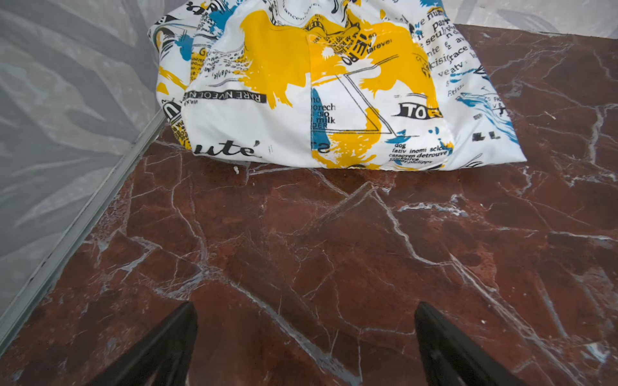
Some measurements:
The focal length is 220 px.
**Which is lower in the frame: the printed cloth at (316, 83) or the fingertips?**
the fingertips

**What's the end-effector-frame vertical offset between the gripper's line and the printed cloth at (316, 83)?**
up 8.3 cm

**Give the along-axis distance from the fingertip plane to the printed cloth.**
11.4 cm

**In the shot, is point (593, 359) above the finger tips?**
no

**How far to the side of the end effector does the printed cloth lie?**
right 0.9 cm

